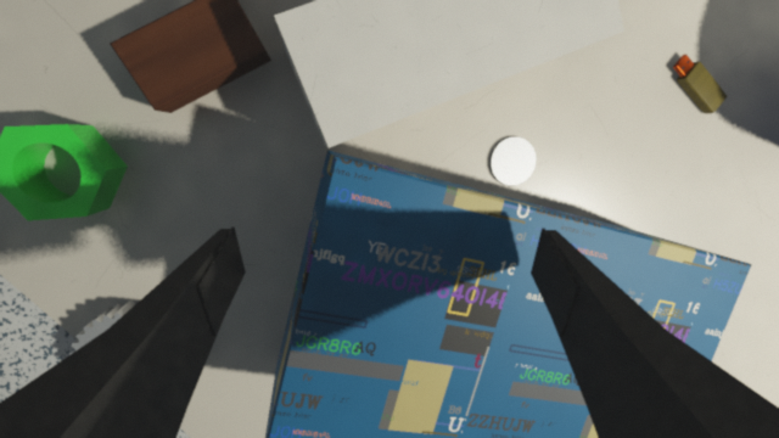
Report fingertip-to-nut range. (Unit: centimeters) Round it. Answer in JSON.
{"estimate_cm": 13}

Do we move right or left to line up with the coin? Answer in JSON.
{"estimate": "right"}

By how much should the gripper move forward to bring its tips level with the coin, in centimeters? Round it. Answer in JSON.
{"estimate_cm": 7}

With respect to the gripper, is the plug located on the left or on the right? Answer in JSON.
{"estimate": "right"}

What's the distance to the block at 191,52 from the camera position, in centimeters? Round it. Answer in JSON.
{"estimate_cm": 14}

What is the current distance between the fingertips and the box at 459,310, in centimeters? Round it. Answer in JSON.
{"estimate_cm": 3}

How far forward, along the gripper's axis, is the plug from the tips of the jaws, in centimeters? Round it. Answer in JSON.
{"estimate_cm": 9}

In order to align with the block at 191,52, should the arm translate left or right? Answer in JSON.
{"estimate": "left"}

